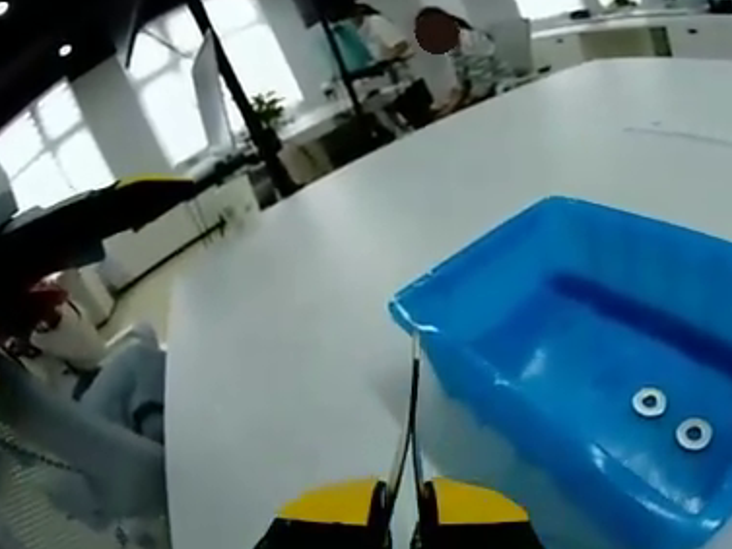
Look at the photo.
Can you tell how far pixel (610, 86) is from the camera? about 60.0 cm
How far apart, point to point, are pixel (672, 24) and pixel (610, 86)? about 209.0 cm
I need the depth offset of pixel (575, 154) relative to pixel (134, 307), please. about -296.0 cm
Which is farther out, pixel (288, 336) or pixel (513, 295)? pixel (288, 336)
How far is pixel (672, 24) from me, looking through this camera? about 161.2 cm
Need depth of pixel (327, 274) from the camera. about 38.4 cm
